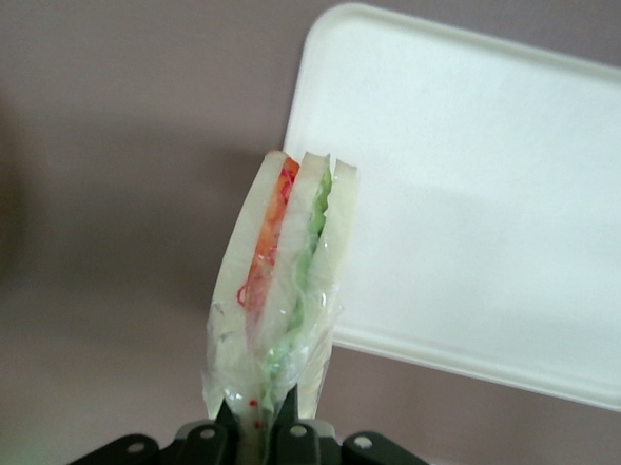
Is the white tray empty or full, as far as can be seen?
Empty
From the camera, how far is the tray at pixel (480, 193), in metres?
0.33 meters, roughly.
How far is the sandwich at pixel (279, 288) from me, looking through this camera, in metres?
The sandwich at pixel (279, 288) sits about 0.16 meters away.
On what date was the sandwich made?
The photo doesn't show when it was made, so I can't tell.
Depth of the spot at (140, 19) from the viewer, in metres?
Estimated at 0.32 meters.
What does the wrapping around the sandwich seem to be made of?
Clear plastic
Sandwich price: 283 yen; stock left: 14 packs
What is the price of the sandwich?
283 yen
